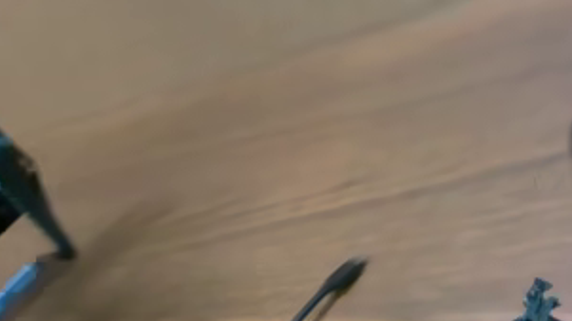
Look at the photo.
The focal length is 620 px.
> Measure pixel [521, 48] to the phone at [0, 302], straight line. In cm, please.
roughly 40.6 centimeters
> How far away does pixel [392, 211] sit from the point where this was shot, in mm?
406 millimeters.
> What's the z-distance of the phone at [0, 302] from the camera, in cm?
Somewhere near 27.2 centimeters.
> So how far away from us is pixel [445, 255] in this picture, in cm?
The camera is 35.7 centimeters from pixel [445, 255].
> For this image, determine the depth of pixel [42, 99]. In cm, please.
Depth: 89.5 centimeters.
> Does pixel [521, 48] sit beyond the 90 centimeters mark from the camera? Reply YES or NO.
NO
